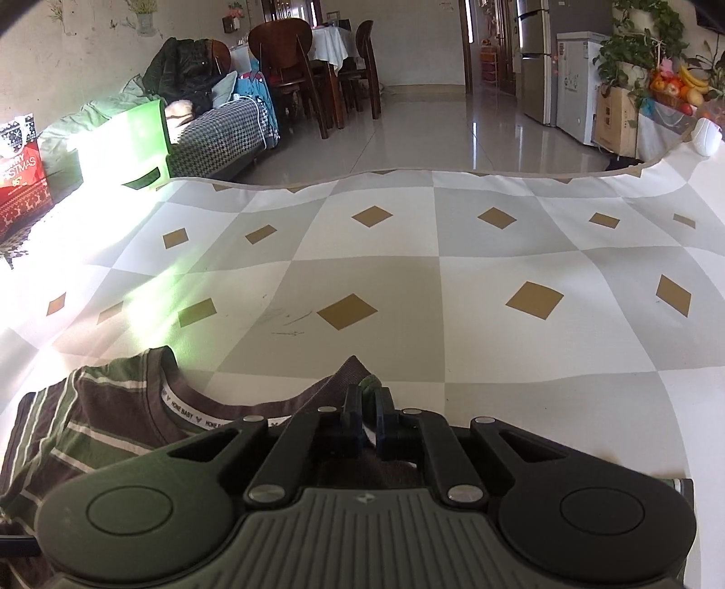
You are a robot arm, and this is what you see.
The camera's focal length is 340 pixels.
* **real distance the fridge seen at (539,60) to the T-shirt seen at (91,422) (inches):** 106.7
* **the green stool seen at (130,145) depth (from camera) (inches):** 21.9
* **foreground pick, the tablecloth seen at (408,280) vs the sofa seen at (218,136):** tablecloth
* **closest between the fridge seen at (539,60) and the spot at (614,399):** spot at (614,399)
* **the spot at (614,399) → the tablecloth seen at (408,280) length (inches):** 8.3
